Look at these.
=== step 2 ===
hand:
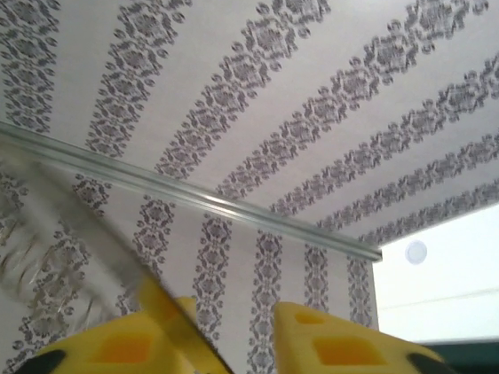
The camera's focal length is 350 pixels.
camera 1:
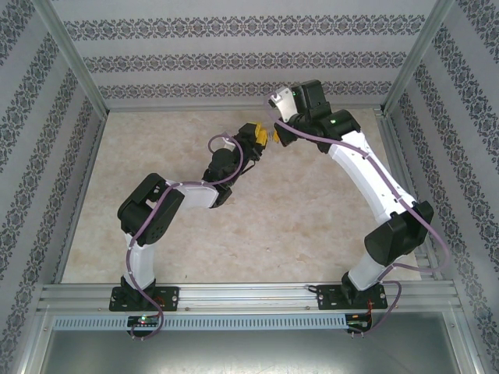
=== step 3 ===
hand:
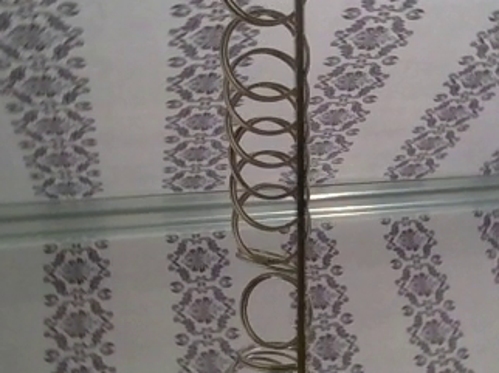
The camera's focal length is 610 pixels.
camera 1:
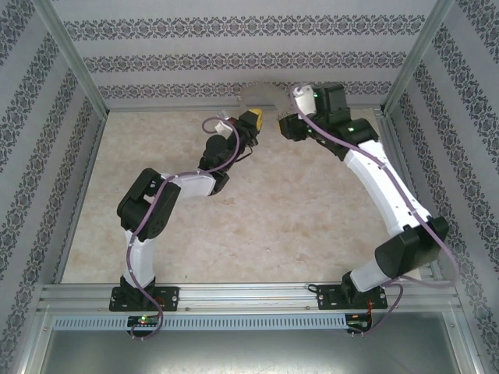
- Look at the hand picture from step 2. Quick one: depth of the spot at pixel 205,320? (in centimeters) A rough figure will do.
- 67 cm
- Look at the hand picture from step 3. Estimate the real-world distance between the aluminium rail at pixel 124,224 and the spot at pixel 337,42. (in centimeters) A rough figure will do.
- 34 cm
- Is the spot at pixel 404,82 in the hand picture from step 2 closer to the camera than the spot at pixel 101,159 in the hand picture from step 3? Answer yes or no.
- yes
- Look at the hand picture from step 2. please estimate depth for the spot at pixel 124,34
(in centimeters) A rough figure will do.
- 43 cm
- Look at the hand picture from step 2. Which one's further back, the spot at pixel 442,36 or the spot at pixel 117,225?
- the spot at pixel 117,225
